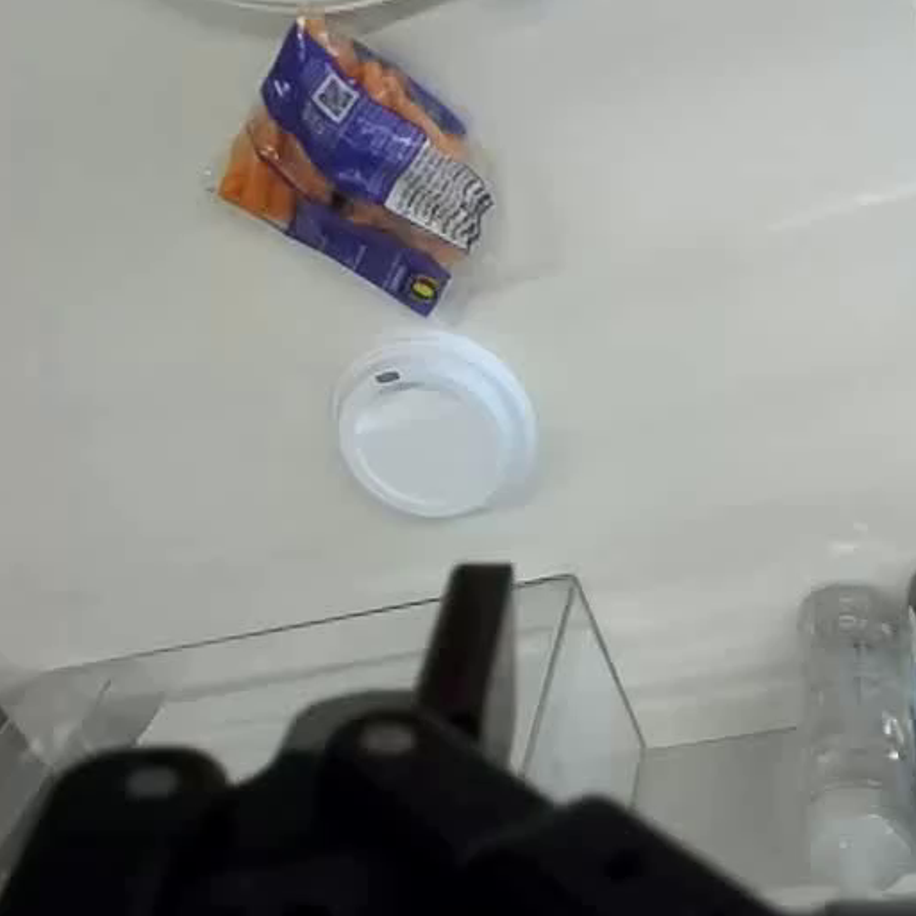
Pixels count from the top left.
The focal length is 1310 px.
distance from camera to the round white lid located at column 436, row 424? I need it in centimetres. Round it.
56 centimetres.

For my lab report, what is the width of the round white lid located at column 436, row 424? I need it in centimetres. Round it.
9 centimetres.

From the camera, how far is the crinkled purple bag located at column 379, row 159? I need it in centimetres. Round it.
47 centimetres.

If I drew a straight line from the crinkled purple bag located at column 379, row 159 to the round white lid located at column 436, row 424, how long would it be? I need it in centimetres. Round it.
13 centimetres.

